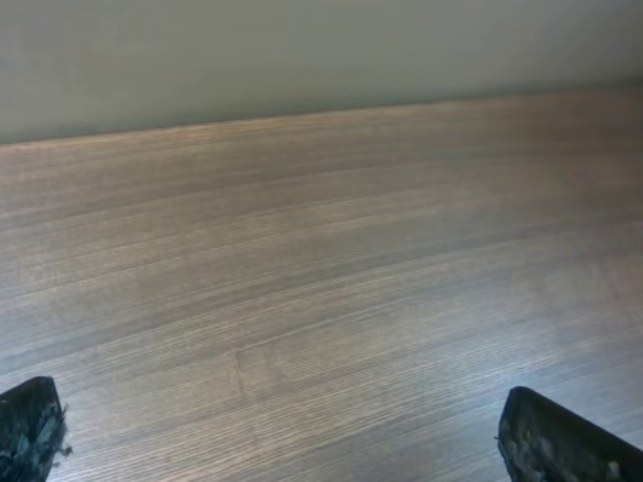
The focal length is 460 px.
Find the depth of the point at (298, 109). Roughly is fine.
62 centimeters.

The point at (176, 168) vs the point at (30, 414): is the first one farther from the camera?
Yep.

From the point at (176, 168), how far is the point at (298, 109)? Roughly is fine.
19 centimeters.

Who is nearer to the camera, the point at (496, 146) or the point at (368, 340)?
The point at (368, 340).

